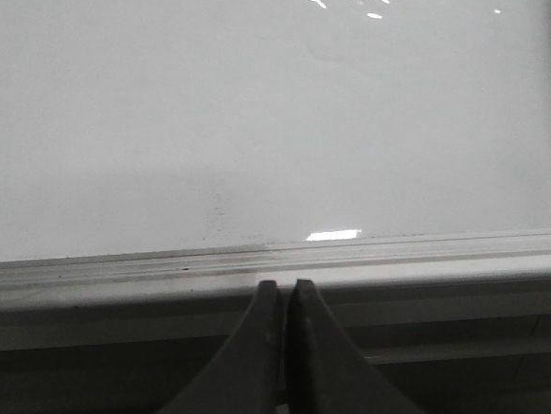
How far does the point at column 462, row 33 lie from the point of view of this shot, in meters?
The camera is 0.200 m from the point at column 462, row 33.
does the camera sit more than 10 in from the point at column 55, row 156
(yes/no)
no
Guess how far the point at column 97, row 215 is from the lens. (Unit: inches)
Roughly 7.5 in.
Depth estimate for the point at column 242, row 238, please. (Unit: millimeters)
The depth is 189 mm.
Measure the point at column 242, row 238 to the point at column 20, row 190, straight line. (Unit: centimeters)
About 9.0 cm apart.
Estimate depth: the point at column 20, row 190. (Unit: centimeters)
Its depth is about 18.9 cm.
